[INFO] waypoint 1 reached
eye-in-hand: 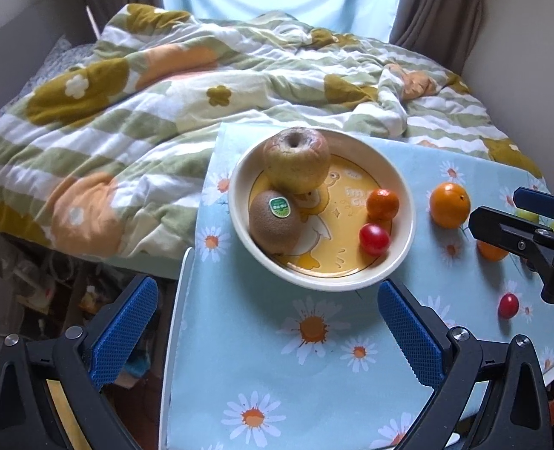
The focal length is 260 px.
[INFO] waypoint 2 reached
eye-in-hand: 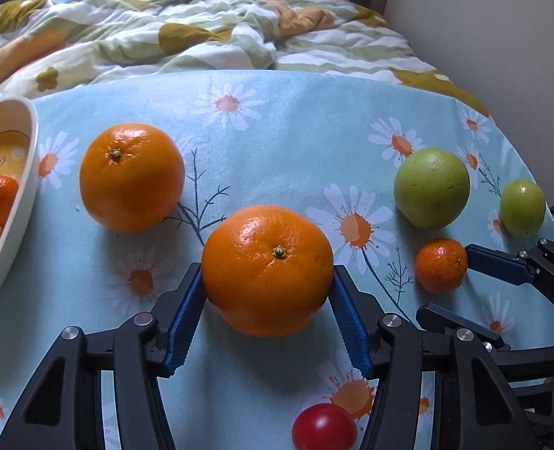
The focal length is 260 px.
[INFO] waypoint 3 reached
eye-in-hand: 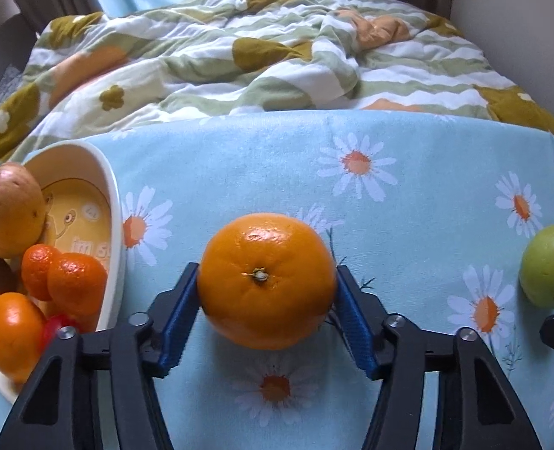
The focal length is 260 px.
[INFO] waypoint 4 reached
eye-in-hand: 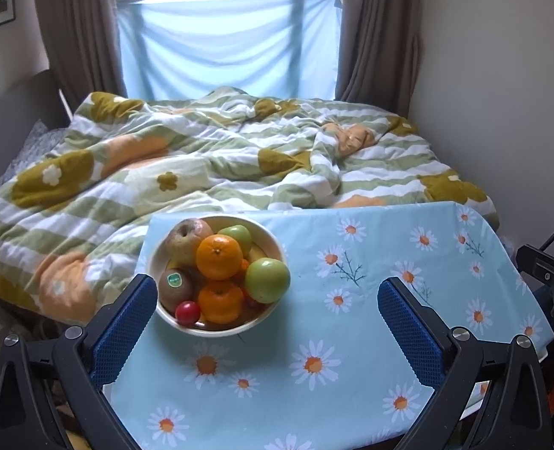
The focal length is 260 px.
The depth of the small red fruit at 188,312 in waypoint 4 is 29.3 cm.
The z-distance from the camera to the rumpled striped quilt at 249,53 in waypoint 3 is 46.2 cm.
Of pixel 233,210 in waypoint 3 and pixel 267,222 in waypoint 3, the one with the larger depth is pixel 233,210 in waypoint 3.
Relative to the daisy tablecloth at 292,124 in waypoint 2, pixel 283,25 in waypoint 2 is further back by 35.8 cm.
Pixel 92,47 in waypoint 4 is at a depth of 87.7 cm.
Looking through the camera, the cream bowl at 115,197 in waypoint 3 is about 12.0 cm away.
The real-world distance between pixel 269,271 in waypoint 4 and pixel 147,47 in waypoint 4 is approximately 154.2 cm.
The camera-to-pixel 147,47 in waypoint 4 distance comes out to 112.8 cm.
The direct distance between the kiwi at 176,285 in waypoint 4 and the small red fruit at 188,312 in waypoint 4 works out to 4.3 cm.
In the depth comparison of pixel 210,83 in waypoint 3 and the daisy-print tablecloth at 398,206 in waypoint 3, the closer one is the daisy-print tablecloth at 398,206 in waypoint 3.
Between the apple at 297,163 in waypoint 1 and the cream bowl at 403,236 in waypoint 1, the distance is 13.3 cm.
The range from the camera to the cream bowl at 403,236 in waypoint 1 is 25.3 cm.
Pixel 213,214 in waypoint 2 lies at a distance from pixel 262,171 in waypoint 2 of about 4.3 cm.
